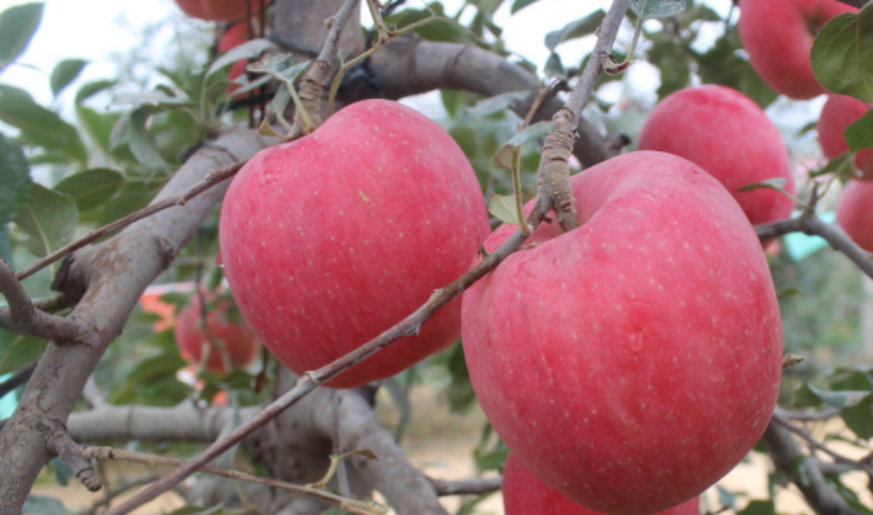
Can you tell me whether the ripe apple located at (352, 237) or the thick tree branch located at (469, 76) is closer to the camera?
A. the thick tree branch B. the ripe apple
B
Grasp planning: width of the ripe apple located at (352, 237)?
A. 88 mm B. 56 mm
A
